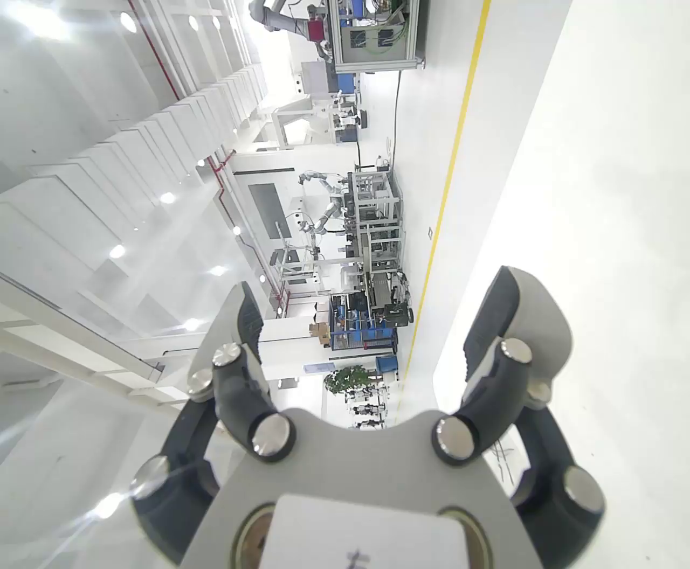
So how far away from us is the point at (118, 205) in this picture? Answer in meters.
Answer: Maybe 2.90m.
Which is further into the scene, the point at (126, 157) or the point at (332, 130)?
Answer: The point at (332, 130), I'd say.
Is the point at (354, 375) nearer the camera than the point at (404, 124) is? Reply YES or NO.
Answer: NO.
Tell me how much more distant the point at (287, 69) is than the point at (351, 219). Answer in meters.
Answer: Looks like 0.88m.
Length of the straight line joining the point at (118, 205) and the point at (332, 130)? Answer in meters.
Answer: Around 3.94m.
